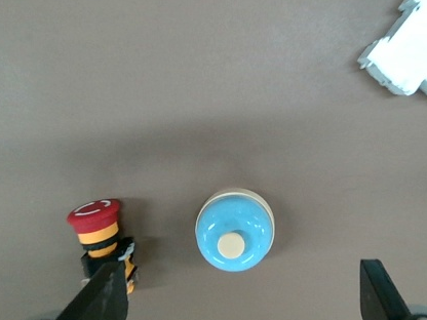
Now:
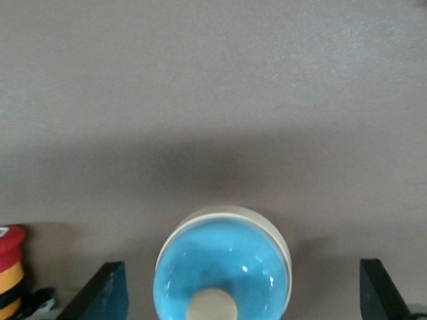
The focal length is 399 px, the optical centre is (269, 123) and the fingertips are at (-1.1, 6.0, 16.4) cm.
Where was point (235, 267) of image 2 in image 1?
[243, 222]
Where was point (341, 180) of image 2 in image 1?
[303, 172]
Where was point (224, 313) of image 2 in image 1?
[238, 245]
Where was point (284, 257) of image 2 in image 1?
[270, 217]
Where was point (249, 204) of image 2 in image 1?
[251, 186]
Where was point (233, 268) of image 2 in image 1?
[242, 222]
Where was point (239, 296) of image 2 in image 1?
[246, 237]
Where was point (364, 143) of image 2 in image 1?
[317, 151]
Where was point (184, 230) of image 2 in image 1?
[213, 201]
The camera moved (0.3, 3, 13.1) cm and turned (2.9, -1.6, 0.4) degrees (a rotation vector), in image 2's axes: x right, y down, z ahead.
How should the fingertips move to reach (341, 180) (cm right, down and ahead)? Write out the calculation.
Same point in image 1: (303, 172)
Lens distortion: small
With the camera's turn undone = (303, 172) rotated by (-2.9, 1.6, -0.4) degrees = (315, 193)
Parallax in x = 315 - 341 = -26 px
Pixels from centre = 315 - 269 = 46 px
Depth = (focal length * move right - pixels from centre * move ahead) / parallax = (399 * 0.3 - 46 * 13.1) / (-26) = (119.7 - 602.6) / (-26) = -482.9 / (-26) = 18.6 cm
Right of the camera = (x - centre x) * depth / focal length = (341 - 269) * 18.6 / 399 = 3.4 cm
Down from the camera = (y - centre y) * depth / focal length = (180 - 123) * 18.6 / 399 = 2.7 cm
Offset = (right, down, depth) - fingertips = (3.4, 2.7, 18.6) - (-1.1, 6.0, 16.4) = (4.5, -3.3, 2.2) cm
Between the fingers? no
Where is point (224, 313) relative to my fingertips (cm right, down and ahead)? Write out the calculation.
Same point in image 1: (238, 245)
Lens distortion: small
With the camera's turn undone = (238, 245) rotated by (-2.9, 1.6, -0.4) degrees = (250, 267)
Parallax in y = 267 - 313 = -46 px
Pixels from centre = 267 - 123 = 144 px
Depth = (focal length * move down - pixels from centre * move ahead) / parallax = (399 * 3 - 144 * 13.1) / (-46) = (1197 - 1886.4) / (-46) = -689.4 / (-46) = 15.0 cm
Right of the camera = (x - centre x) * depth / focal length = (224 - 269) * 15.0 / 399 = -1.7 cm
Down from the camera = (y - centre y) * depth / focal length = (313 - 123) * 15.0 / 399 = 7.1 cm
Offset = (right, down, depth) - fingertips = (-1.7, 7.1, 15.0) - (-1.1, 6.0, 16.4) = (-0.6, 1.1, -1.4) cm
Between the fingers? maybe
